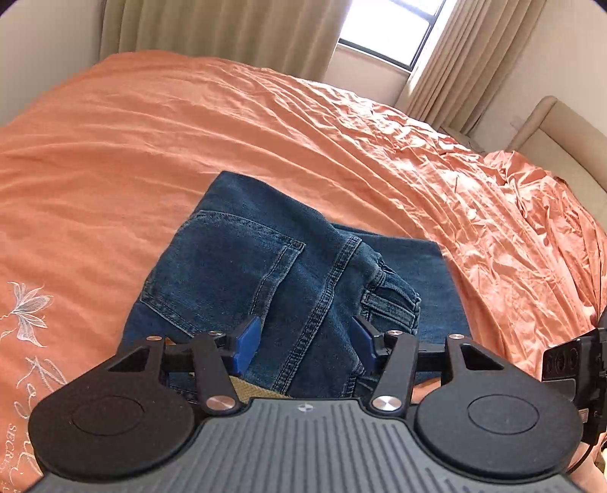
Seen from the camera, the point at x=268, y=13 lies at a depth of 116cm.
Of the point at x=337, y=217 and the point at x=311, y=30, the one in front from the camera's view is the point at x=337, y=217.
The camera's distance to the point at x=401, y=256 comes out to 47cm.
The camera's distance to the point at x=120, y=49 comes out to 113cm.
